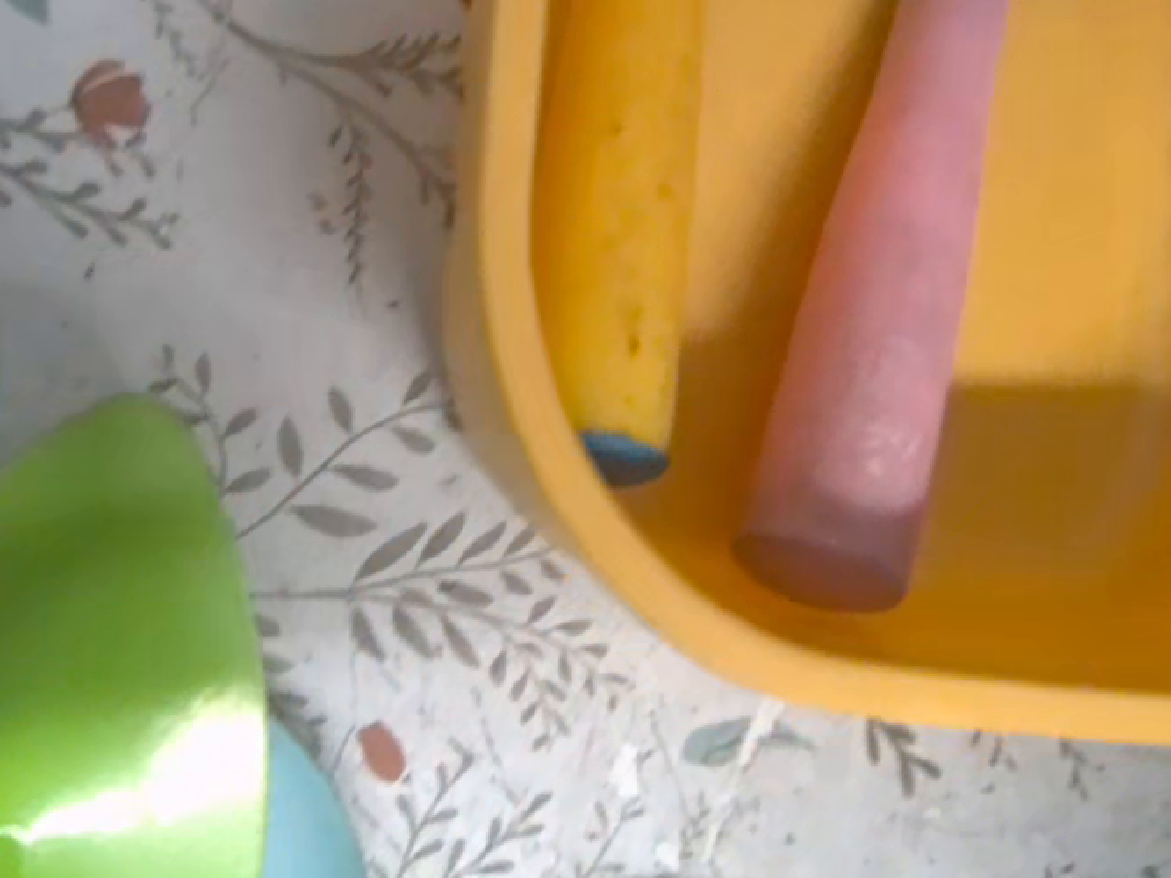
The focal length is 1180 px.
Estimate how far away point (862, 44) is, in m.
0.20
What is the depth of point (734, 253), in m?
0.20
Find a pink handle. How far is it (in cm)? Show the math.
Position in the image: (824, 545)
Endpoints: (813, 263), (963, 300)
Size in pixels = √((963 − 813)² + (300 − 263)²) = 154 px
Actual size ≈ 2.2 cm
Depth = focal length × actual size / size in pixels = 1180 × 2.2 / 154 = 16.9 cm
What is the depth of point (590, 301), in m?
0.16
